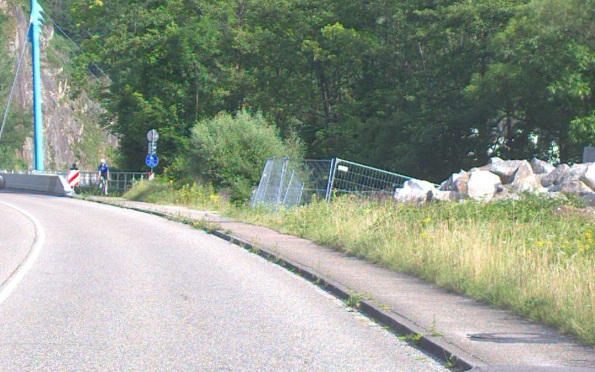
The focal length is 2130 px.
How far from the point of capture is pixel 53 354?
720 inches

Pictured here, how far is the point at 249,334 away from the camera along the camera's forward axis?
2047cm

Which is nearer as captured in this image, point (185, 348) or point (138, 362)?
point (138, 362)

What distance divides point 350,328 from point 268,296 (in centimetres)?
513

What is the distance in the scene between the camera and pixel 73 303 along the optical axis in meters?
25.0

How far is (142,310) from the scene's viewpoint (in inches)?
942

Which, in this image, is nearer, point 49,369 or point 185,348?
point 49,369

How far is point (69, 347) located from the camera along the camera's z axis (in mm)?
18939

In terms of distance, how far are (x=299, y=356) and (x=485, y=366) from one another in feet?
7.55

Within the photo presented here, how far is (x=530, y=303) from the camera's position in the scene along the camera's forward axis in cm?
2250

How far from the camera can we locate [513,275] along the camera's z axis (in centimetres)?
2365

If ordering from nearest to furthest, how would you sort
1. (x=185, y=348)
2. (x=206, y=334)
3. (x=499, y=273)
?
(x=185, y=348) → (x=206, y=334) → (x=499, y=273)

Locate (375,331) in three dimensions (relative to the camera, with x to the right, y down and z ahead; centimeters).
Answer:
(77, 143, 2108)

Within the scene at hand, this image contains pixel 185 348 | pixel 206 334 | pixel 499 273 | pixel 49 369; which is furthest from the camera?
pixel 499 273

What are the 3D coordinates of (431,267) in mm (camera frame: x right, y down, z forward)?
(1898, 1139, 30224)

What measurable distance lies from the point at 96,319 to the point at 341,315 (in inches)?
108

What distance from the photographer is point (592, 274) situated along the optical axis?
808 inches

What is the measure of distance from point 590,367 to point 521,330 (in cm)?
371

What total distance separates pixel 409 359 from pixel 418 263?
13.7m

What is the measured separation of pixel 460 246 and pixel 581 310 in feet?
30.2

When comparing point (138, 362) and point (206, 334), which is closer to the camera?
point (138, 362)

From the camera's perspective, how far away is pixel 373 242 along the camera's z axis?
1443 inches

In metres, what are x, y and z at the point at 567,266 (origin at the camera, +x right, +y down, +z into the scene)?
(2.88, 0.85, 22.80)
